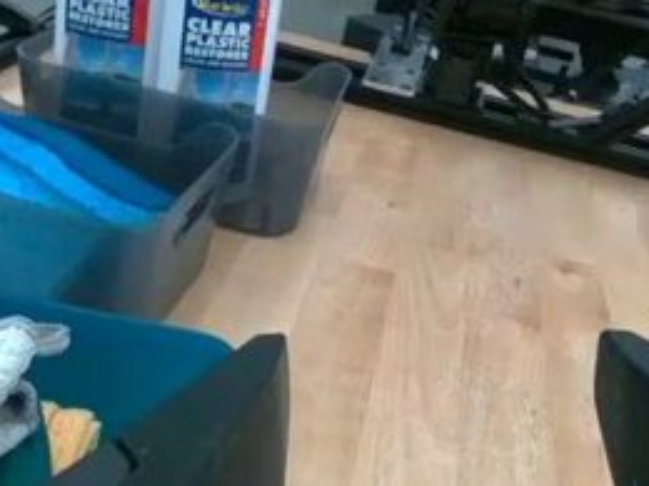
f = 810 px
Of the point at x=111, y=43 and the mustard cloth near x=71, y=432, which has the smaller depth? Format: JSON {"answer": "mustard cloth near x=71, y=432"}
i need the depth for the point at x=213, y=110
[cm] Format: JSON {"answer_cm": 48.0}
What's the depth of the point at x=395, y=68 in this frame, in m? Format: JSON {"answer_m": 0.794}
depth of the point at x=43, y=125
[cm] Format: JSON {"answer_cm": 41.9}
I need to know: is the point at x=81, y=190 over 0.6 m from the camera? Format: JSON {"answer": false}
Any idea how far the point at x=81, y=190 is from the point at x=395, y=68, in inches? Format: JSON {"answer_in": 18.7}
